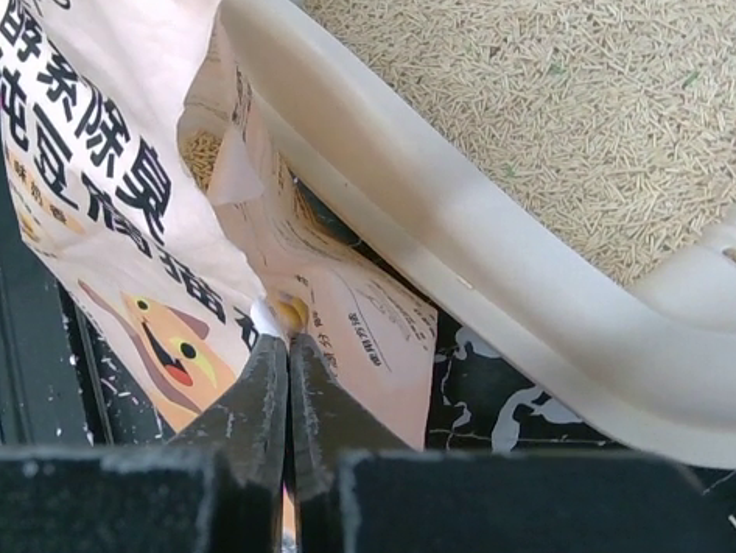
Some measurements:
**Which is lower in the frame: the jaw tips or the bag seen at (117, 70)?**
the jaw tips

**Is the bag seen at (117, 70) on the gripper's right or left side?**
left

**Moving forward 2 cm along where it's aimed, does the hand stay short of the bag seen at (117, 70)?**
yes

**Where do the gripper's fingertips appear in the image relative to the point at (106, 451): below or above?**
above

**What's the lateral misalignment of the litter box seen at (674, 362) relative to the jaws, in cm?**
right by 11.7 cm

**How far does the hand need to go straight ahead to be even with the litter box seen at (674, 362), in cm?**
1.6 cm

